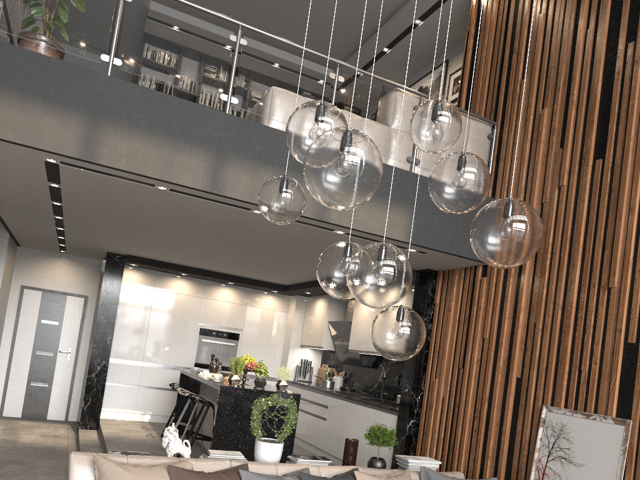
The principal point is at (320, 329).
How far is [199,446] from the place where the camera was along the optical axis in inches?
275

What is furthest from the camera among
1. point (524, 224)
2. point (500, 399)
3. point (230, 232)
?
point (230, 232)

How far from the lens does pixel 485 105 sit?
544 cm

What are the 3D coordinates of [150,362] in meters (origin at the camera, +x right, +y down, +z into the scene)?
(-2.58, 0.52, 8.35)

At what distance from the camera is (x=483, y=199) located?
82.6 inches

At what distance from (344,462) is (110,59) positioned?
3378 millimetres

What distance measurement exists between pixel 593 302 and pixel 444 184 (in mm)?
2441

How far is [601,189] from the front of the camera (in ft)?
13.3

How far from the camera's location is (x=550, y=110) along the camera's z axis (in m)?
4.63

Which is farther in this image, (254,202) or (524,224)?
(254,202)

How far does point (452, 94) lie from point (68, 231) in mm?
4989

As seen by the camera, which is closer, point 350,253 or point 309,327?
point 350,253

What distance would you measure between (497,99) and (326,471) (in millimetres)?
3905

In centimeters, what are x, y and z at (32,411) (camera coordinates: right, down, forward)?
(-453, 130, 863)

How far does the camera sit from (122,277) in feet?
26.8

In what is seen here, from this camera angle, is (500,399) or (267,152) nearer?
(267,152)

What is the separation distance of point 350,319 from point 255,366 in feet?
7.78

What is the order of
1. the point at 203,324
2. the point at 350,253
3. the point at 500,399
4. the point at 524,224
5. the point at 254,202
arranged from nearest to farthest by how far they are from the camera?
the point at 524,224
the point at 350,253
the point at 254,202
the point at 500,399
the point at 203,324

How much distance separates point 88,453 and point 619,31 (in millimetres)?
4790

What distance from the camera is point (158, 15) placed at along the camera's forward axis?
387 centimetres

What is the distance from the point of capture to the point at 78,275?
29.2 feet

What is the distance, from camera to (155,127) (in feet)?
12.4

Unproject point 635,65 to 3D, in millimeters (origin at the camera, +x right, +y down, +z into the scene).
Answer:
(2249, -1873, 3894)
